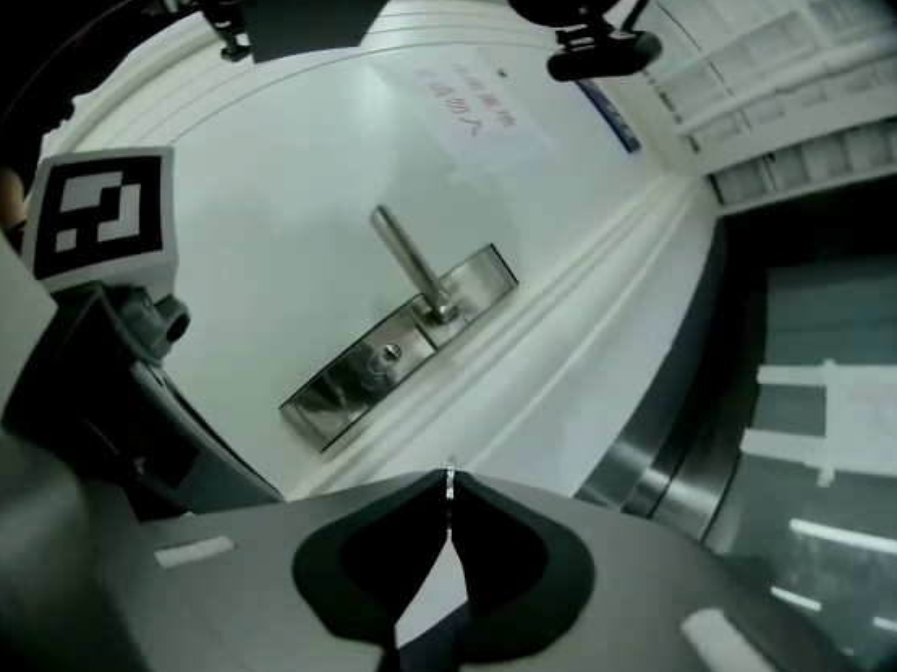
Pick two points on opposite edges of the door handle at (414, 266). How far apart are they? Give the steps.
True span ≈ 12.8 cm
Endpoints: (378, 206), (448, 321)
Apparent span = √((448 - 378)² + (321 - 206)²) = 135 px
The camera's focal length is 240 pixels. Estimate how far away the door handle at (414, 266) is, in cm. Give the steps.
Distance from the camera = focal length · true span / apparent span = 240 · 12.8 / 135 = 22.8 cm
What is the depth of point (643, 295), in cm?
41.7
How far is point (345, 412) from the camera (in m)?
0.247
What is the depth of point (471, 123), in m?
0.312
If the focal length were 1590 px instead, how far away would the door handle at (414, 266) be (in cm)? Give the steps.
Distance from the camera = focal length · true span / apparent span = 1590 · 12.8 / 135 = 150.8 cm
